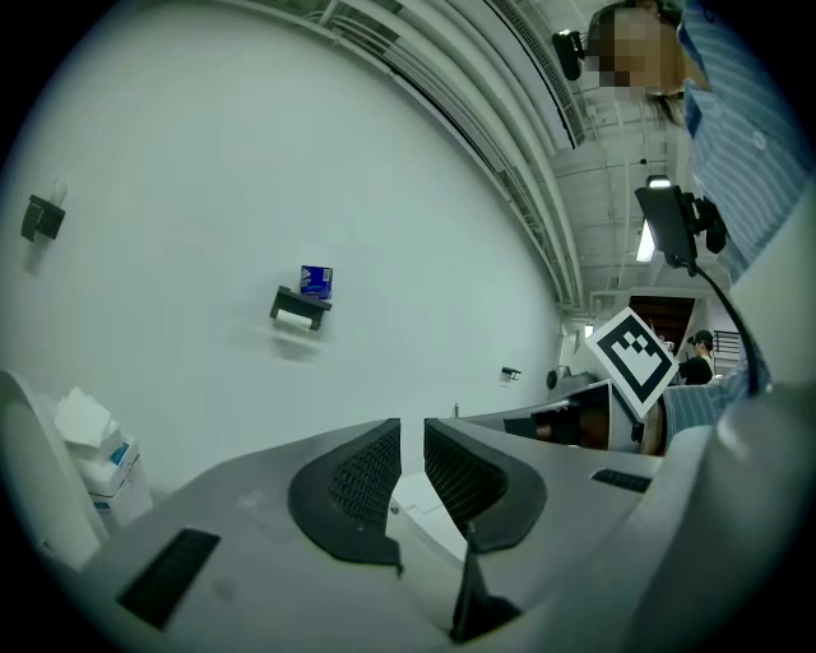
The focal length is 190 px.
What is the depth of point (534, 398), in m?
2.653
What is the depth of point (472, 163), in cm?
123.3
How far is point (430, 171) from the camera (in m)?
0.948
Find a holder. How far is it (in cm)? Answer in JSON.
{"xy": [302, 309], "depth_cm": 60.9}
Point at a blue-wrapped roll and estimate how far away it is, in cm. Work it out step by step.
Position in the image: (315, 282)
Edges: (314, 297), (317, 266)
Size in the image = sqrt((317 - 314)**2 + (297 - 266)**2) = 31 px
Real size ~ 9.3 cm
Distance from the camera = focal length * real size / size in the image = 190 * 9.3 / 31 = 57.0 cm
